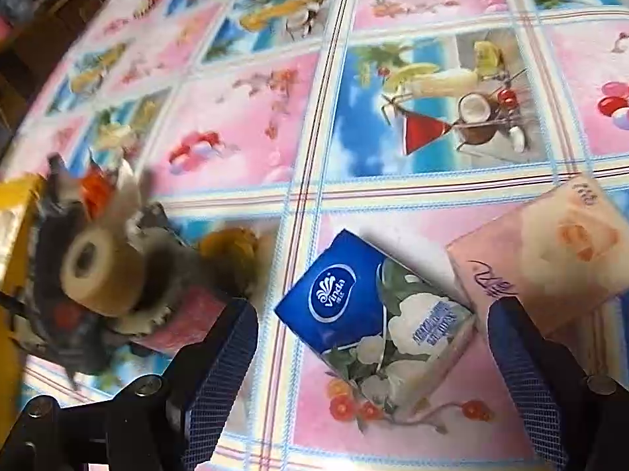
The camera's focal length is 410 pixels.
dist the blue tissue pack at pixel x=375, y=320 to the pink tissue pack at pixel x=554, y=256: 7.8 centimetres
distance from camera to the blue tissue pack at pixel x=375, y=320: 16.2 centimetres
gripper opening for the blue tissue pack at pixel x=375, y=320: 5.3 centimetres
camera-to-pink tissue pack at pixel x=554, y=256 distance: 15.5 centimetres
